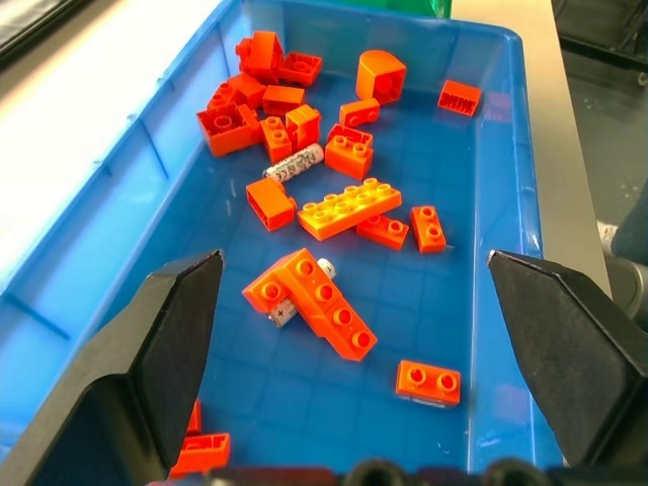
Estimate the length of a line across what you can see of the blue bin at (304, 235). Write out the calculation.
True span ≈ 21.7 cm
Edges: (47, 235), (540, 235)
Span in the image = 540 − 47 = 493 px
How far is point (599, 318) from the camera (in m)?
0.065
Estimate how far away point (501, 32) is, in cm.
28.5
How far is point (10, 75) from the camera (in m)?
0.308
